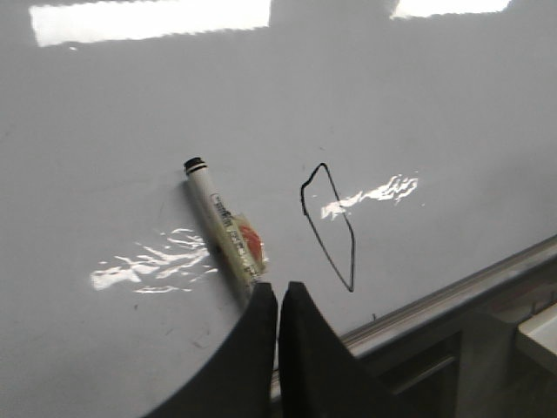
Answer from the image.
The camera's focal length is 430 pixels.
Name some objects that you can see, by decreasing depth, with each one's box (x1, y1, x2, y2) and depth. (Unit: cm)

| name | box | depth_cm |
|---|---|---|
| black rubber band | [300, 163, 355, 293] | 33.7 |
| white marker | [185, 158, 265, 295] | 28.4 |

